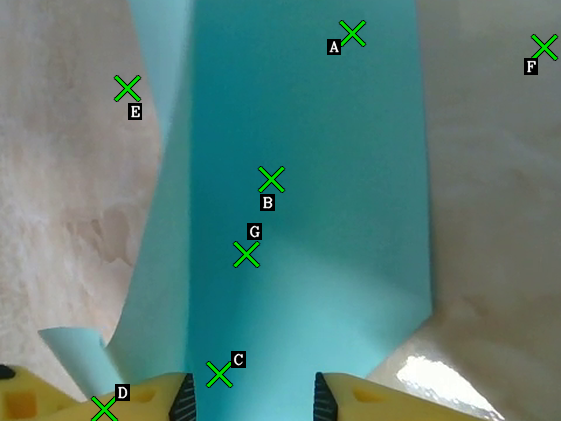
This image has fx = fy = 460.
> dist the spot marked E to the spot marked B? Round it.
9 cm.
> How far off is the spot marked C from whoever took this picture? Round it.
15 cm.
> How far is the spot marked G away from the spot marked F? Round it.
9 cm.
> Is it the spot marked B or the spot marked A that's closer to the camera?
The spot marked A.
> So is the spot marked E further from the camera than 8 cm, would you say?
Yes.
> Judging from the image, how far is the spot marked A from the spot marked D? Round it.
9 cm.
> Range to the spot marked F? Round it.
8 cm.
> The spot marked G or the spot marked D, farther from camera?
The spot marked G.
